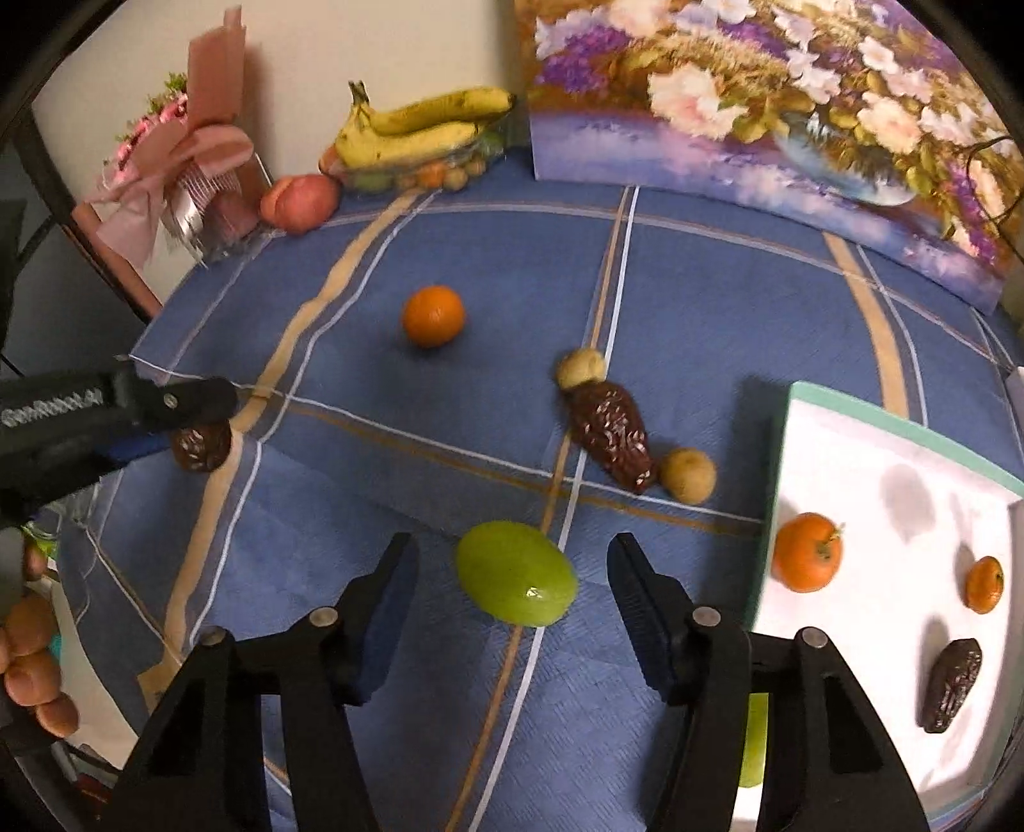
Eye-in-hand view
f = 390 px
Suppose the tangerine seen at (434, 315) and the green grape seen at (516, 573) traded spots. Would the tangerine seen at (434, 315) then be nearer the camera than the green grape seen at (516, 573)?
Yes
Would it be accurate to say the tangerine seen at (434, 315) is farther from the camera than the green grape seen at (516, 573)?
Yes
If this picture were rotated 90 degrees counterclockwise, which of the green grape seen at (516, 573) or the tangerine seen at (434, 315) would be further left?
The tangerine
